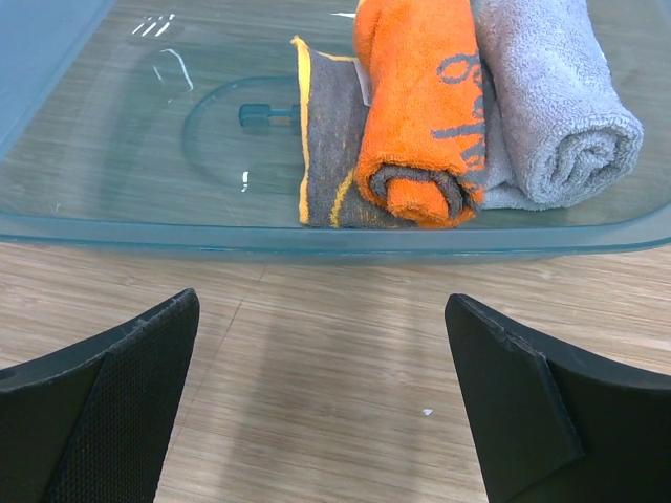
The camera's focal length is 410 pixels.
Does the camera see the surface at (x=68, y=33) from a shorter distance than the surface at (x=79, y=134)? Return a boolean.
false
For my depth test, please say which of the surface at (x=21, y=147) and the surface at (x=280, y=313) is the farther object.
surface at (x=21, y=147)
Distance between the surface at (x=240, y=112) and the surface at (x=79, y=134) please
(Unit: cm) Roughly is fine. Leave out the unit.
11
